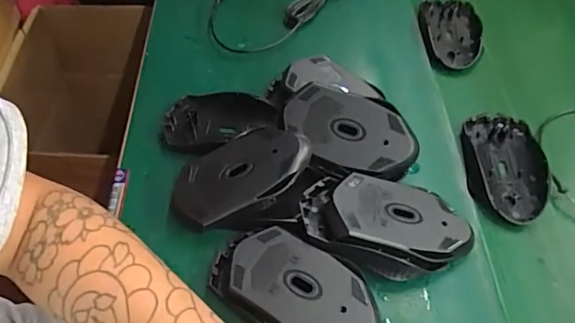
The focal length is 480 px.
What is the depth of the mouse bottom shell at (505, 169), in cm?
42.4
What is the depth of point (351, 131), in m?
0.384
